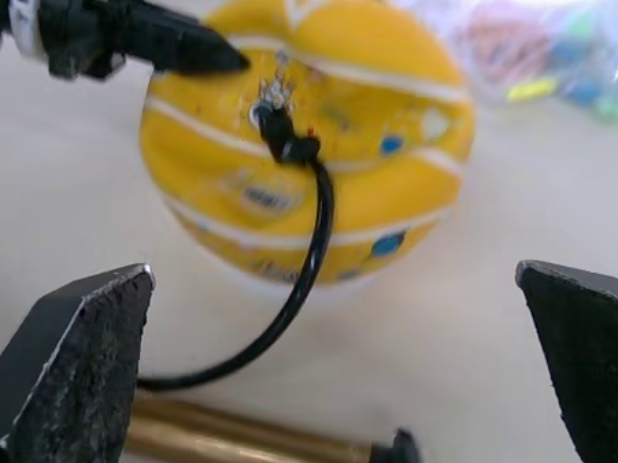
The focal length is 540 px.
measured depth of point <187, 421>	9.8 inches
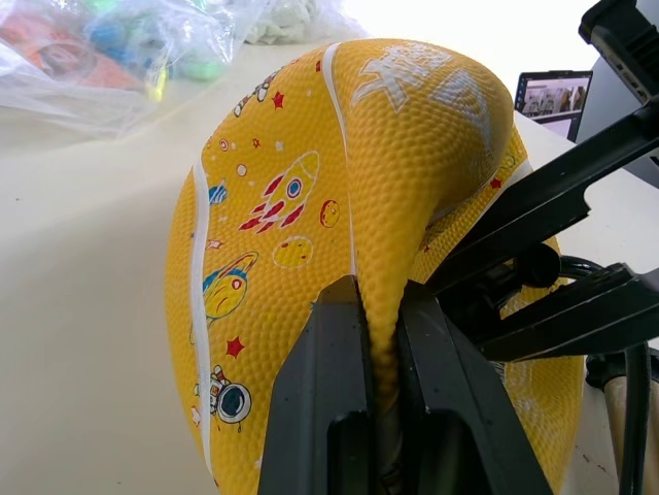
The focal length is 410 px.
measured depth of point <426, 380>	2.4 inches
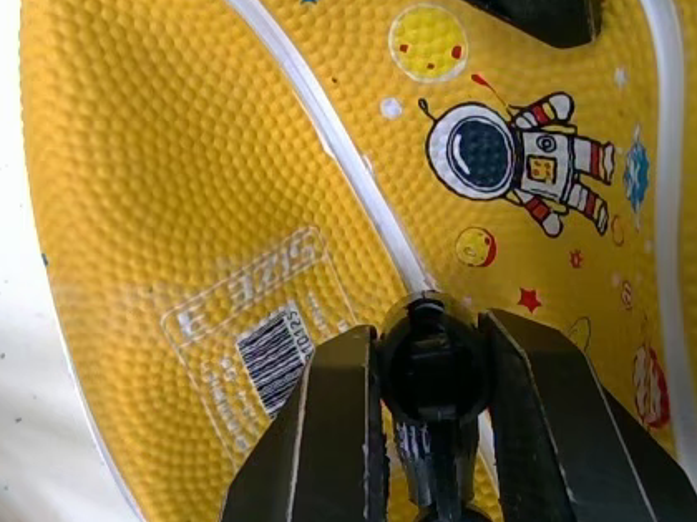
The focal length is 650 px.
measured depth of point <24, 363>	6.8 inches
